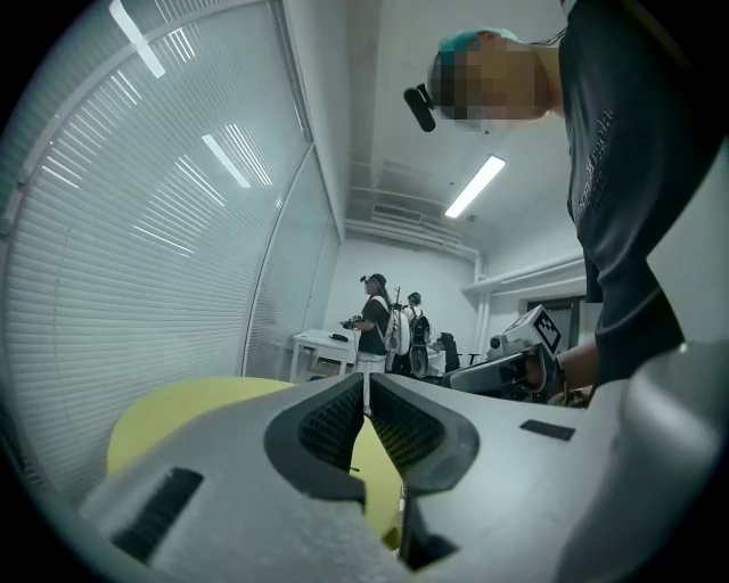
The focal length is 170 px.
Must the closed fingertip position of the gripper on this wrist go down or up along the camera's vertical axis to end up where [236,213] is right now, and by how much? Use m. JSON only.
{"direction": "up", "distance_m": 0.412}

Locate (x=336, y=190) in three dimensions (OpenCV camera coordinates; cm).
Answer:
(-36.7, -131.1, 207.7)

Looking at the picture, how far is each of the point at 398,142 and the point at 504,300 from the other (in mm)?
3160

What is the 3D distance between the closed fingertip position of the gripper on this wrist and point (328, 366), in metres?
3.255

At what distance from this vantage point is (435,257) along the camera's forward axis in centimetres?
343.3

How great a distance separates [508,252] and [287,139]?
361.5 centimetres

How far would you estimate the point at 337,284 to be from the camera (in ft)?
10.629

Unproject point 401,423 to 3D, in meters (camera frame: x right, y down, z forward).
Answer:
(0.018, 0.064, 0.070)

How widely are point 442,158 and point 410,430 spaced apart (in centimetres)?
293.0

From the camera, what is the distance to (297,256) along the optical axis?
1.469 metres

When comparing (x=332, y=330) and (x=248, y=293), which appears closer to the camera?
(x=248, y=293)

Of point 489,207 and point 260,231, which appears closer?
point 260,231

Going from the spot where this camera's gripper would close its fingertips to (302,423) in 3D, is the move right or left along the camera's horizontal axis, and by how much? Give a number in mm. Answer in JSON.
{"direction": "left", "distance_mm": 31}

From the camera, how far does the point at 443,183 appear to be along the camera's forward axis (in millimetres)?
2398

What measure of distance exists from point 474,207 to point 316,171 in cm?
271.2

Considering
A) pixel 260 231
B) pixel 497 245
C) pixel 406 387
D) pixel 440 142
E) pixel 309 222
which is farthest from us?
pixel 497 245

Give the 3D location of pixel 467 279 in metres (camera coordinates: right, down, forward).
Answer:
(2.223, -0.218, 3.384)

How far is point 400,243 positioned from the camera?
346.0 centimetres

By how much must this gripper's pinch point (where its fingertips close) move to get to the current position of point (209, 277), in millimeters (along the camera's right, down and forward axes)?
(-672, -106, 478)

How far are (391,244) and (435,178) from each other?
1.504m

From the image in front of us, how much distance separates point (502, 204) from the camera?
89.25 inches

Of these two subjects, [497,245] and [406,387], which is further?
[497,245]

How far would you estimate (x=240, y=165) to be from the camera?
1.896 ft

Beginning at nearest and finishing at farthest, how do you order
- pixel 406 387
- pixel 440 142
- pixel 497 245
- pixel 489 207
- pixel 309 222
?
1. pixel 406 387
2. pixel 309 222
3. pixel 440 142
4. pixel 489 207
5. pixel 497 245

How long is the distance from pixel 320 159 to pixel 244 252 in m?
1.170

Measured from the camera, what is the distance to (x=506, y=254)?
264.7 centimetres

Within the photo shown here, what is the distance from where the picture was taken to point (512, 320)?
2.411 m
